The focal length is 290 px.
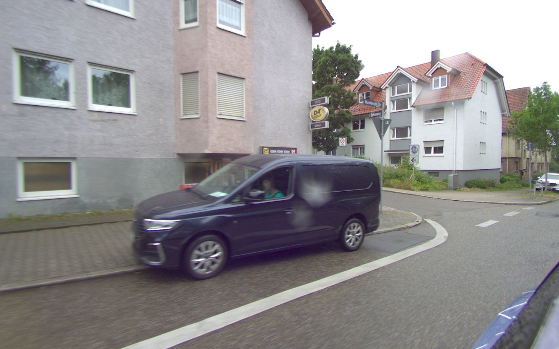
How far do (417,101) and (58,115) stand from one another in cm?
2593

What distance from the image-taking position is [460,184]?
23.1 metres

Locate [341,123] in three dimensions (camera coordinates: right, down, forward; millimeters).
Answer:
(6526, -4572, 28666)

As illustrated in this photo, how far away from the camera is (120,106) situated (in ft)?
28.0

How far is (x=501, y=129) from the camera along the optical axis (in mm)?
29837

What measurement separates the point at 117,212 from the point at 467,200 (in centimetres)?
1545

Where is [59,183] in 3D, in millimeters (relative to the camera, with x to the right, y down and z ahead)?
(-5749, 314, 7679)

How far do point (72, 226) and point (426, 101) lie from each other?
86.5ft

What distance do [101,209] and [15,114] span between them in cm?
295

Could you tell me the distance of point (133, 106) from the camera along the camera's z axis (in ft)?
28.7

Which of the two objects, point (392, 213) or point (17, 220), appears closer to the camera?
point (17, 220)

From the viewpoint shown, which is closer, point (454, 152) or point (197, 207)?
point (197, 207)

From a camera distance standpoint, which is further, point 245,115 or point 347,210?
point 245,115

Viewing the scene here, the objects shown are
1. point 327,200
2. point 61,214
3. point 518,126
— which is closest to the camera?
point 327,200

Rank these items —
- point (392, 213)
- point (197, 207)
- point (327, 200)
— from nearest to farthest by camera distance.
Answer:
point (197, 207), point (327, 200), point (392, 213)

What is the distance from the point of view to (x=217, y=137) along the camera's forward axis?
927 cm

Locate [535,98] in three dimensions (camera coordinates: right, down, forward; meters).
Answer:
(19.51, -5.27, 21.66)

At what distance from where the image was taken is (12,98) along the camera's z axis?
6.94 m

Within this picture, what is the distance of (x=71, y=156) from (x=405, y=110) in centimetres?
2651

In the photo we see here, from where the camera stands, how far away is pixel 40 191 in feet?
24.2

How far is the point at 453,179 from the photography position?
20.8 m

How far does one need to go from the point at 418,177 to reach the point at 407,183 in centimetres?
94

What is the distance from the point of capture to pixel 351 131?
102 ft
